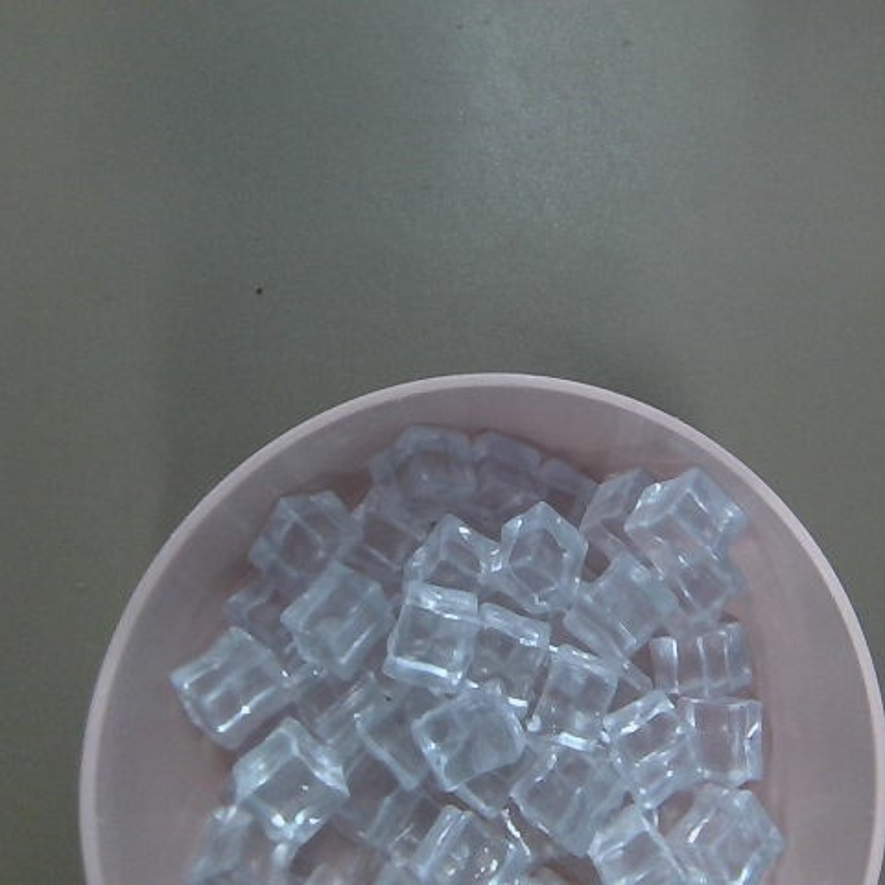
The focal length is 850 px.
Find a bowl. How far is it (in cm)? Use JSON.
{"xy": [153, 775], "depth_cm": 22.4}
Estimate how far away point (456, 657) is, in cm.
24.3
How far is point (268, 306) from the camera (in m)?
0.32
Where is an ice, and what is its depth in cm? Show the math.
Position in the image: (231, 690)
Opposite edges: (206, 653), (261, 725)
Size in pixels = √((261 − 206)² + (725 − 653)²) = 91 px
Physical size ≈ 2.5 cm
Distance from the camera = focal length × physical size / size in pixels = 850 × 2.5 / 91 = 23.4 cm
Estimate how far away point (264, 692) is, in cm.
24.0
